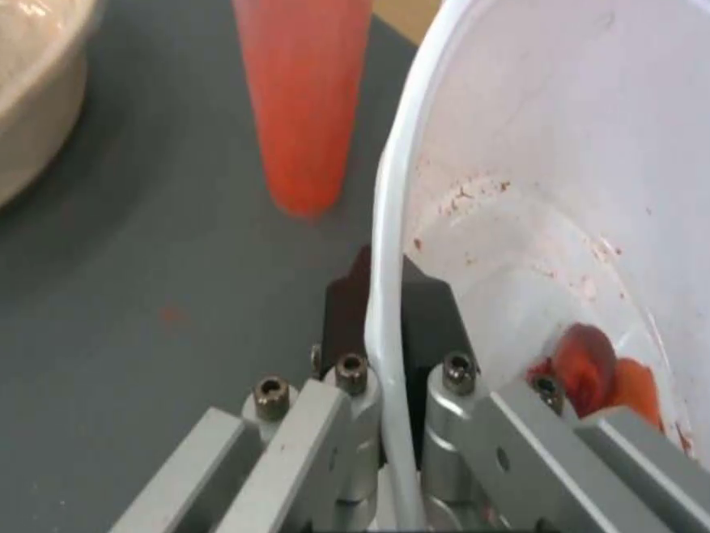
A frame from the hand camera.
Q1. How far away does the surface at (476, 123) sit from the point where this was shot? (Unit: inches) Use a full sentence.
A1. The surface at (476, 123) sits 7.0 inches from the camera.

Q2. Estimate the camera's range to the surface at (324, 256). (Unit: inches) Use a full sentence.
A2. The distance from the camera to the surface at (324, 256) is 10.3 inches.

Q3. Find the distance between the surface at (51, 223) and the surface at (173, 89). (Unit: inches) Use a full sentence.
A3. A string stretched from the surface at (51, 223) to the surface at (173, 89) would measure 4.4 inches.

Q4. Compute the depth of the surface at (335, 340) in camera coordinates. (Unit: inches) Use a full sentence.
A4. The surface at (335, 340) is at a depth of 4.2 inches.

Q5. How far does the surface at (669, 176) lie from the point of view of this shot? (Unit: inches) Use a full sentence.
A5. From the lens, the surface at (669, 176) is about 7.1 inches away.

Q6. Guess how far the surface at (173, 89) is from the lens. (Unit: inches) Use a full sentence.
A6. The estimated depth of the surface at (173, 89) from the camera is 11.9 inches.

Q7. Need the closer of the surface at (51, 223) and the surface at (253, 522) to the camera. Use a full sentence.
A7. Weighing the surface at (51, 223) against the surface at (253, 522) for camera distance, the nearer is the surface at (253, 522).

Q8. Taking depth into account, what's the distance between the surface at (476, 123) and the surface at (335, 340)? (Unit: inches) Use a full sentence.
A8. From the surface at (476, 123) to the surface at (335, 340) it is 4.4 inches.

